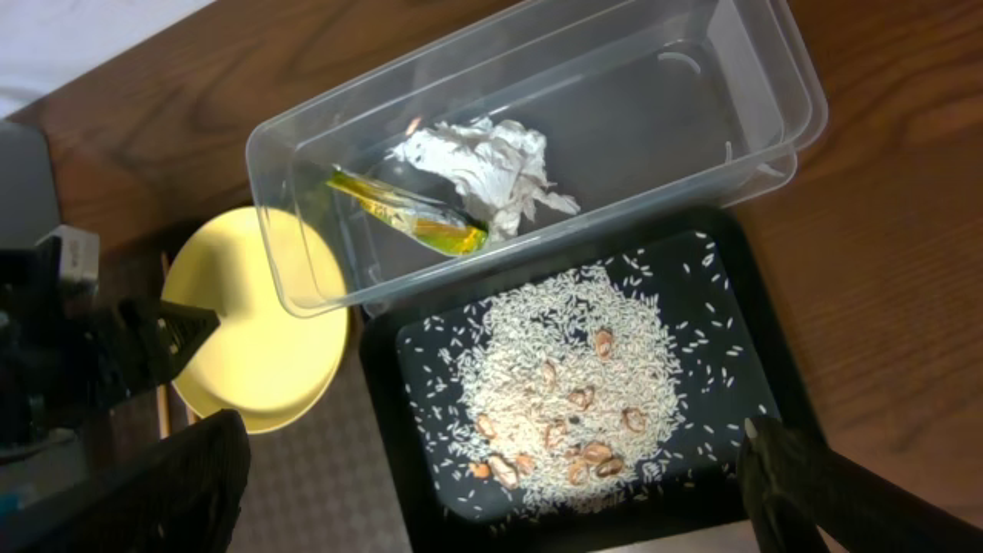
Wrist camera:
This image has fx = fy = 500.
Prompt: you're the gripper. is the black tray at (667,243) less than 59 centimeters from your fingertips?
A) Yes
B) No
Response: A) Yes

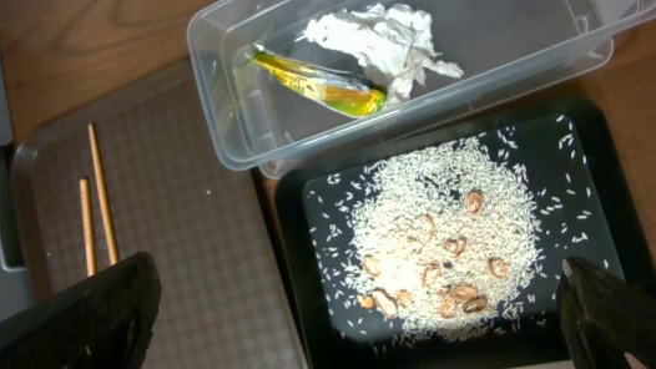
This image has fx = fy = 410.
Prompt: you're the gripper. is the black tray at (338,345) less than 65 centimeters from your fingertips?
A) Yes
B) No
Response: A) Yes

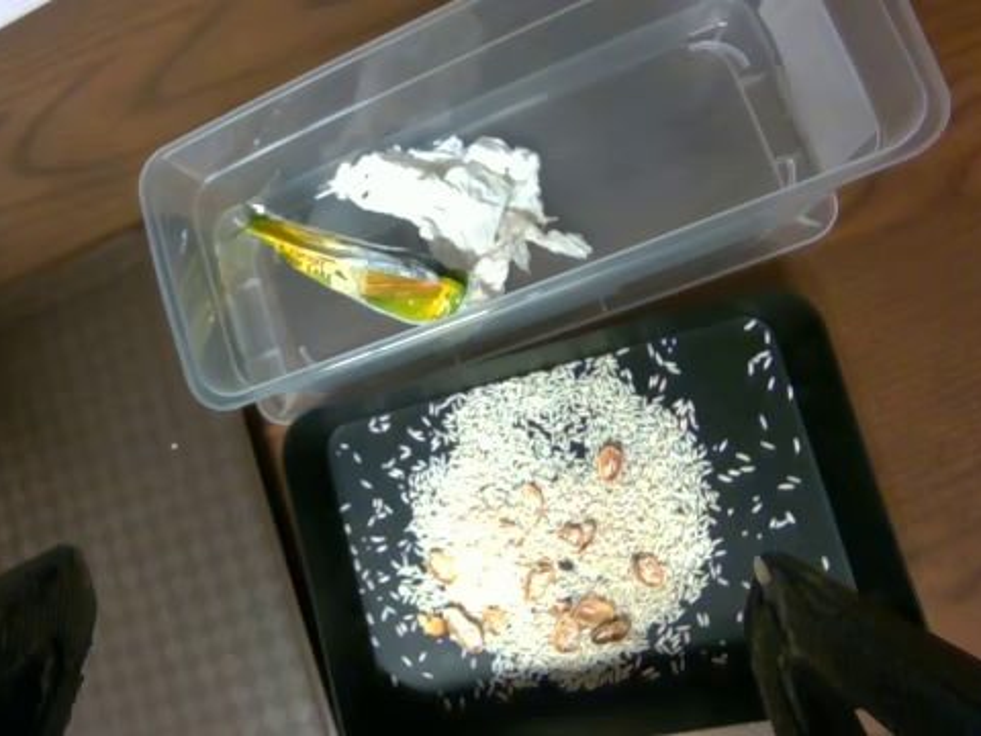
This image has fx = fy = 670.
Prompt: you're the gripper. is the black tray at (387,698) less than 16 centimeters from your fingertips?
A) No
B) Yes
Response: A) No

